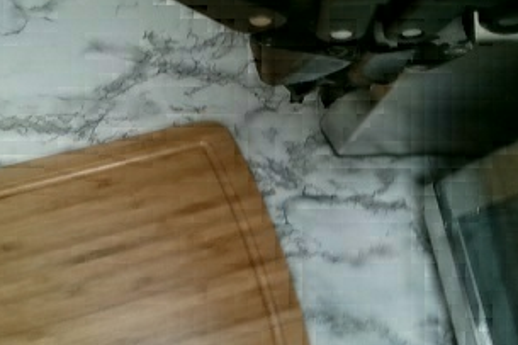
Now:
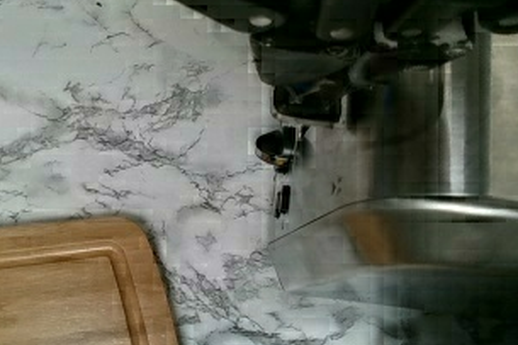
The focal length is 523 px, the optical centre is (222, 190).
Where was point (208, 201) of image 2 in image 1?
[266, 105]
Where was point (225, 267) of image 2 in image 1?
[288, 151]
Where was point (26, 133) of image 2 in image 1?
[121, 74]
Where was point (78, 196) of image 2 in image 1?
[168, 114]
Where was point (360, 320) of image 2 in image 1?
[399, 177]
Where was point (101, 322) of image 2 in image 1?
[205, 195]
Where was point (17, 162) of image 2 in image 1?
[119, 96]
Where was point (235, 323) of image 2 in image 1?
[303, 191]
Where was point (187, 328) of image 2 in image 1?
[268, 199]
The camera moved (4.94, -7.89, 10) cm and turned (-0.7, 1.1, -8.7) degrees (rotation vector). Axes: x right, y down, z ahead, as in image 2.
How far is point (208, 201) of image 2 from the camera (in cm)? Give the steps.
In image 1: (266, 105)
Lens distortion: small
Corrected for the turn = (266, 105) rotated by (0.7, -1.1, 8.7) degrees = (269, 105)
Shift in y = 105 - 201 = -96 px
Pixels from centre = 105 - 190 = -85 px
Depth = (focal length * move down - pixels from centre * move ahead) / shift = (523 * (-7.89) - (-85) * 10) / (-96) = (-4126.47 - (-850)) / (-96) = -3276.47 / (-96) = 34.1 cm
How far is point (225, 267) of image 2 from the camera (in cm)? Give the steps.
In image 1: (288, 151)
Lens distortion: small
Corrected for the turn = (288, 151) rotated by (0.7, -1.1, 8.7) degrees = (284, 154)
Shift in y = 154 - 267 = -113 px
Pixels from centre = 154 - 190 = -36 px
Depth = (focal length * move down - pixels from centre * move ahead) / shift = (523 * (-7.89) - (-36) * 10) / (-113) = (-4126.47 - (-360)) / (-113) = -3766.47 / (-113) = 33.3 cm
